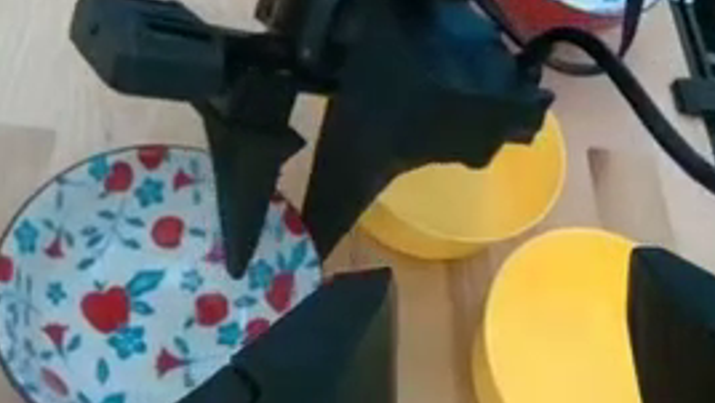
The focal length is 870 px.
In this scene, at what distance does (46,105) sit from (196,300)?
0.120 m

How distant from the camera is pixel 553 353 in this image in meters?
0.409

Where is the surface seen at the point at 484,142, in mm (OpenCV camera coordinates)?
(43, -20, 285)

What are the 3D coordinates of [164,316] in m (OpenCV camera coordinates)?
(-0.078, 0.046, 0.367)

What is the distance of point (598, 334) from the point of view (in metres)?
0.420

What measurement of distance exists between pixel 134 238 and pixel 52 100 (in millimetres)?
93

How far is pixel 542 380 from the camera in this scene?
40.0 centimetres

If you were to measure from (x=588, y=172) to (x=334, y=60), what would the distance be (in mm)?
237

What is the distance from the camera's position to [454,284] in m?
0.421

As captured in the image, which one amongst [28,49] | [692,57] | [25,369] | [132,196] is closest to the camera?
[25,369]

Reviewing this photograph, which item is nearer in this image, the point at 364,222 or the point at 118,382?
the point at 118,382

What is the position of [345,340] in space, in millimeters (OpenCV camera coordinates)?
(-1, 13, 81)

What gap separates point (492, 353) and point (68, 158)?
20.6 centimetres

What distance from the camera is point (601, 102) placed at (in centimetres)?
50.9

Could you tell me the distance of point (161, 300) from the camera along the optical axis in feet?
1.210

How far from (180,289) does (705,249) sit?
0.289 meters

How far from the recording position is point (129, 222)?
0.362 m

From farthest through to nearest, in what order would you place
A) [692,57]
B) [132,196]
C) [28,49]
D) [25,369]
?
[692,57] → [28,49] → [132,196] → [25,369]

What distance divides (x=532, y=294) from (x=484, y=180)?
0.232 feet

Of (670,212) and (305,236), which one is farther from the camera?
(670,212)

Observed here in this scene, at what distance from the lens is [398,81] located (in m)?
0.274

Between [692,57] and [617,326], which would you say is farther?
[692,57]

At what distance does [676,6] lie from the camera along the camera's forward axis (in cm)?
57.5
